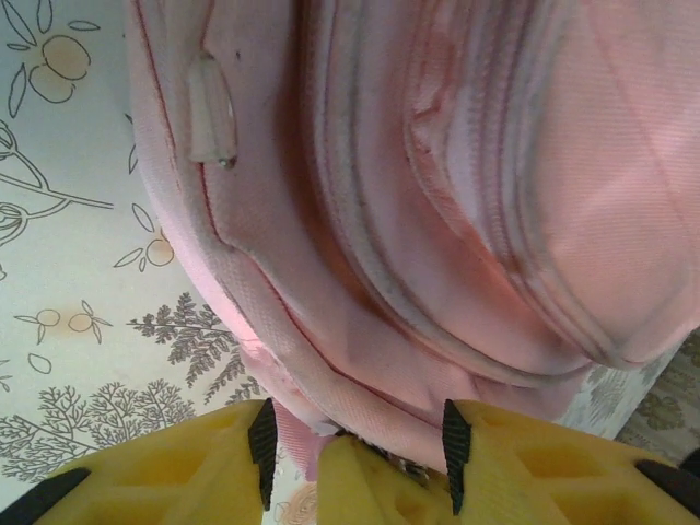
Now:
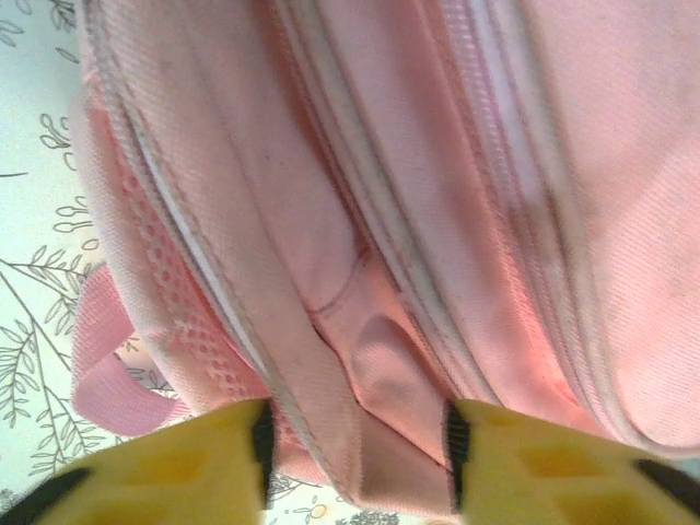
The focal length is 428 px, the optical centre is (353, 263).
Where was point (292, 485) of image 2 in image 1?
hidden
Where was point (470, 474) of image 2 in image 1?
on the gripper
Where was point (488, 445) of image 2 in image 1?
on the gripper
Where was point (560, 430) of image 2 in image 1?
on the gripper
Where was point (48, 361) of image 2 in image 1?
out of view
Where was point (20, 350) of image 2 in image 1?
out of view
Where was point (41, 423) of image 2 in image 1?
out of view
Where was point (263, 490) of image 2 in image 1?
on the gripper
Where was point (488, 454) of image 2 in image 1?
on the gripper
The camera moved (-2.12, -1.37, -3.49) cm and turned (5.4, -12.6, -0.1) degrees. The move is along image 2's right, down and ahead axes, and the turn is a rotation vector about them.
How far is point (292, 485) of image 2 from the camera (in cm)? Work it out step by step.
Match in image 1: hidden, so can't triangulate
Estimated depth: about 21.4 cm
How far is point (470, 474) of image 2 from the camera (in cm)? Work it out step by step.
Match in image 1: it moves with the camera, so can't triangulate
Estimated depth: about 8.1 cm
